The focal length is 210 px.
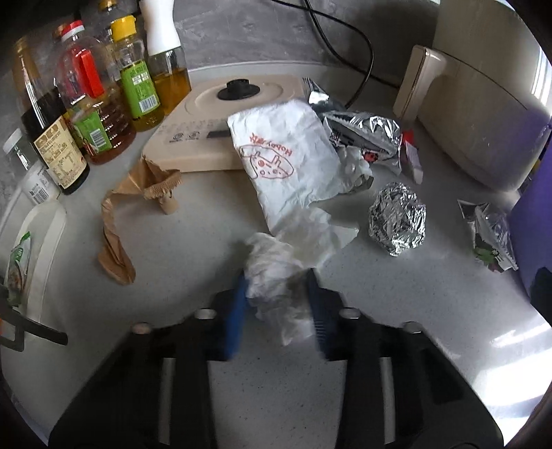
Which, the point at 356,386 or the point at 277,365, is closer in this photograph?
the point at 356,386

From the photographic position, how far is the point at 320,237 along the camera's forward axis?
12.3 centimetres

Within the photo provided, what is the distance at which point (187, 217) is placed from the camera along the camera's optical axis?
0.16 meters

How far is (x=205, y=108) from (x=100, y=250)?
193 millimetres

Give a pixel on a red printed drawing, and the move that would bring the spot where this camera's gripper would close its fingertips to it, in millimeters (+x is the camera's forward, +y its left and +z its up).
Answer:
(262, 163), offset (15, 9, 75)

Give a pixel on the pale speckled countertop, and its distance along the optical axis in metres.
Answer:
[391, 293], 0.120 metres

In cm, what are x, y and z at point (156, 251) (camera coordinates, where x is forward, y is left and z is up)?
(14.1, 8.9, -2.2)

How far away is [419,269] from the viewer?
0.13 metres

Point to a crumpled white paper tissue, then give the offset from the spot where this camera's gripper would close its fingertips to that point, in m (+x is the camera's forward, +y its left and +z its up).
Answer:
(276, 273), offset (-0.018, -0.001, 0.007)

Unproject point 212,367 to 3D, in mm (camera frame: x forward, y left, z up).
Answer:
(97, 36, -84)

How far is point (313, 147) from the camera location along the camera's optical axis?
0.16 metres

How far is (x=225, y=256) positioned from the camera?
14.0 centimetres

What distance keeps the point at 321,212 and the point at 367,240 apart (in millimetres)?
42

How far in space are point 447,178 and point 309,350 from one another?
0.24 meters

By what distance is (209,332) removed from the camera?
0.07 meters

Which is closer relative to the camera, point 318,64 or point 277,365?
point 277,365

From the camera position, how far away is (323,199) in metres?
0.16

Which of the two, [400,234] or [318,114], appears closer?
[400,234]

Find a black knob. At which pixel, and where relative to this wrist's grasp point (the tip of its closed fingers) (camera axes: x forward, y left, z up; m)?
(238, 90), offset (0.100, 0.046, 0.201)

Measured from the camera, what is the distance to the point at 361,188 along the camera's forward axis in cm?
16.3

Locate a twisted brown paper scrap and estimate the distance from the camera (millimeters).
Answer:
[117, 260], 126 millimeters

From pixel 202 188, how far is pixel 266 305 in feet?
0.38
